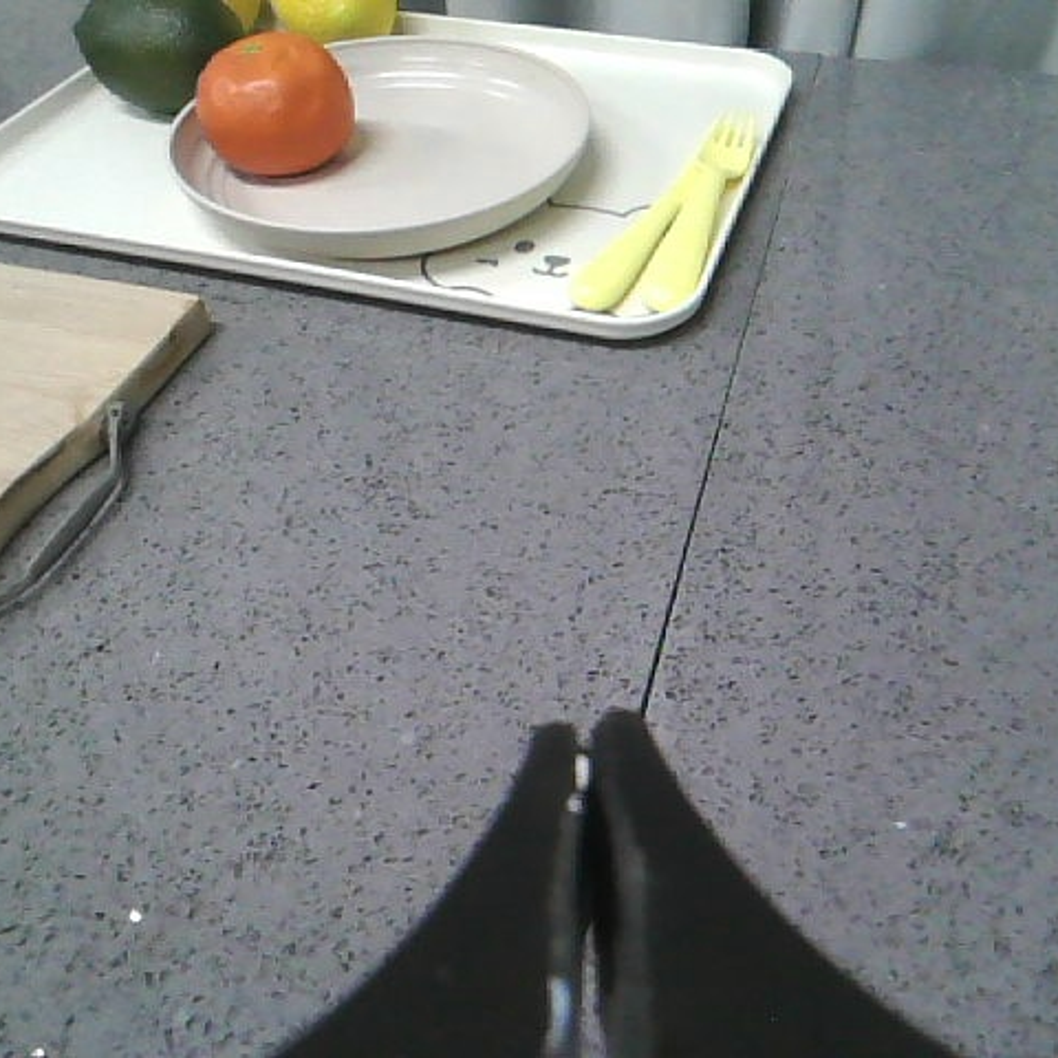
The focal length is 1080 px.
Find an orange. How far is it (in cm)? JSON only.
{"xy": [272, 93], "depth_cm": 49.6}
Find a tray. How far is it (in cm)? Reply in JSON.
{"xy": [71, 170], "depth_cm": 54.8}
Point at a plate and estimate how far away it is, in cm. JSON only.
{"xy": [468, 131], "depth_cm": 57.5}
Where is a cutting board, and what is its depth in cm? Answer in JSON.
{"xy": [7, 358], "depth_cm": 41.8}
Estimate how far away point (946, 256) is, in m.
0.49
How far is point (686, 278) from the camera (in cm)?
45.5
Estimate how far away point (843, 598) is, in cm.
34.8
